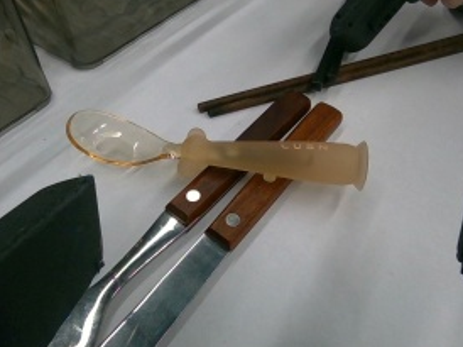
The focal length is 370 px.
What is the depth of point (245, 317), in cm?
13.2
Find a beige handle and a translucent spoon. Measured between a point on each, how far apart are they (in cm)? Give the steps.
Beige handle: at (330, 163), depth ≈ 14.9 cm
Translucent spoon: at (105, 136), depth ≈ 16.3 cm
Difference in the image plane ≈ 9.8 cm
Depth difference = 16.3 − 14.9 = 1.4 cm
Straight-line distance = √(difference in the image plane² + depth difference²) = √(9.8² + 1.4²) = 9.9 cm
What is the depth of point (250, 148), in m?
0.156
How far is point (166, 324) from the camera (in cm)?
12.8
